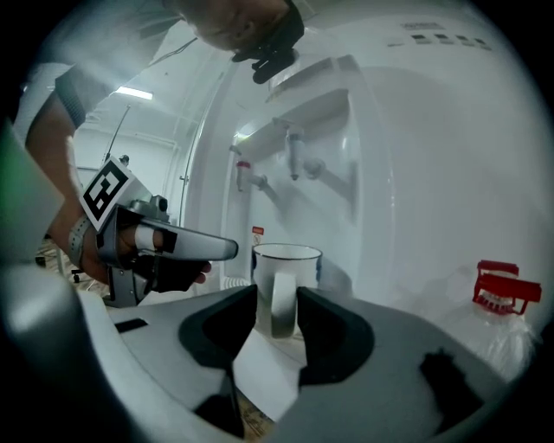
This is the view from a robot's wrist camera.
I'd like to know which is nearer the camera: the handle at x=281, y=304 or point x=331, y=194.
handle at x=281, y=304
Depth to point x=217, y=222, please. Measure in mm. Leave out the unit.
707
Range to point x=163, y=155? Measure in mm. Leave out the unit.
3123
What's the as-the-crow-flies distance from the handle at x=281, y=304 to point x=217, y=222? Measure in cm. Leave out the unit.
71.3
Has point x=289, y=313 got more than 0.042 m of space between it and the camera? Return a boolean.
true
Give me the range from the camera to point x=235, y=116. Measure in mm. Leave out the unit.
750
